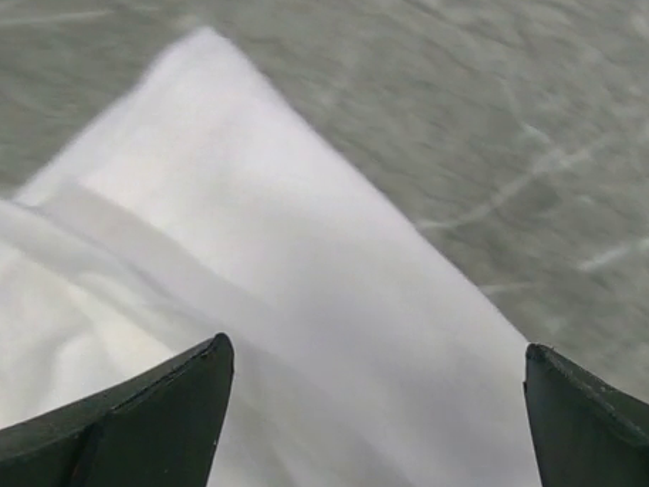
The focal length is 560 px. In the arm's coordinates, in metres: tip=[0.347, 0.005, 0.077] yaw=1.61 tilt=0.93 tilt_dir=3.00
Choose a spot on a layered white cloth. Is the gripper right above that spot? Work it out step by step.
Layered white cloth: at (196, 215)
Spot straight below the gripper: (345, 338)
Offset right in the image ≈ -0.054 m
Offset up in the image ≈ 0.045 m
Image right, in the arm's axes = (cos(yaw), sin(yaw)) = (cos(1.61), sin(1.61)) = (-0.039, 0.999)
Image up, in the arm's axes = (-sin(yaw), cos(yaw)) = (-0.999, -0.039)
Move = offset right × image right + offset up × image up = -0.054 × (-0.039, 0.999) + 0.045 × (-0.999, -0.039) = (-0.043, -0.056) m
Target = tip + move = (0.347, 0.005) + (-0.043, -0.056) = (0.304, -0.051) m
Distance to move = √((-0.043)² + (-0.056)²) = 0.071 m
Lined up (within 0.02 m)? 0.071 ≥ 0.02, so no
